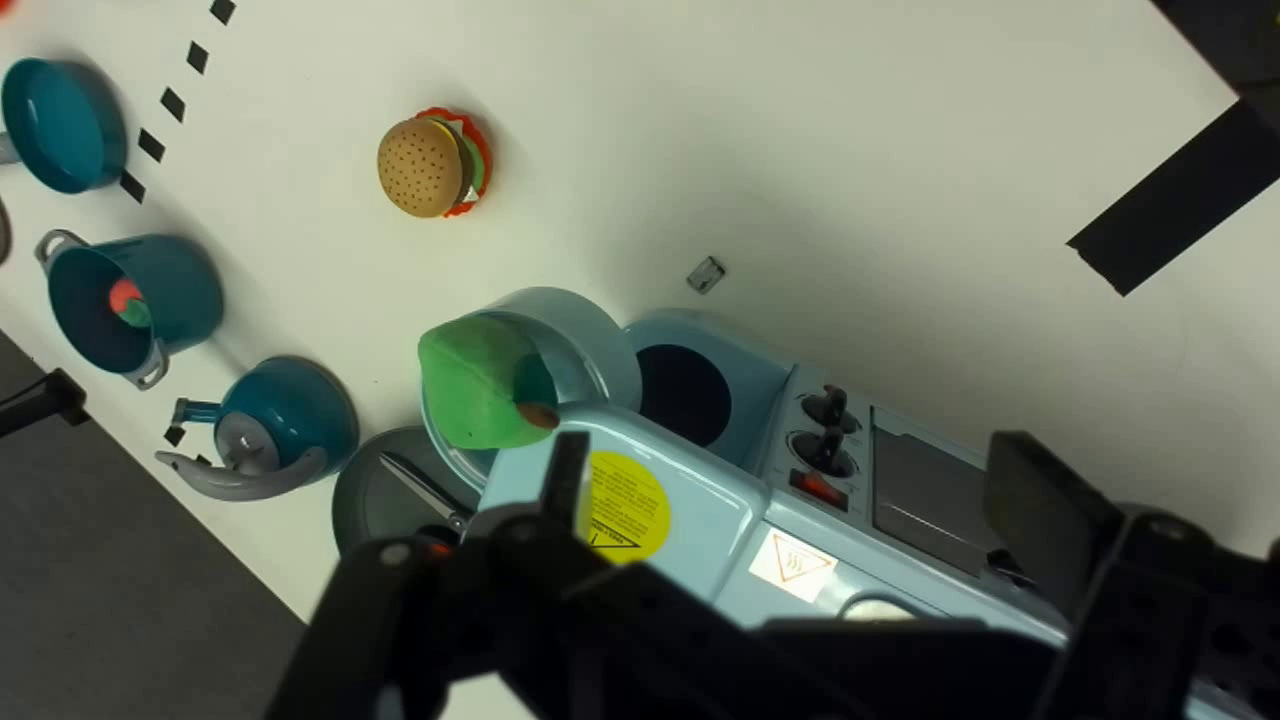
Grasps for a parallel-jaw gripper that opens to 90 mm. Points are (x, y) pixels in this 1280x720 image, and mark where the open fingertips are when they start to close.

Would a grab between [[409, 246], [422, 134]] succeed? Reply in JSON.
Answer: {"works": false, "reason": "finger_hits_object"}

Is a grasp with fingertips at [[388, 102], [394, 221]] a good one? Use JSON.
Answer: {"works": false, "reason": "slips"}

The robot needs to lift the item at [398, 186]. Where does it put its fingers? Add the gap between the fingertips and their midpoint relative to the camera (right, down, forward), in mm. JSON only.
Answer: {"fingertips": [[421, 101], [452, 226]], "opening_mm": 89, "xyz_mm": [-150, -143, 536]}

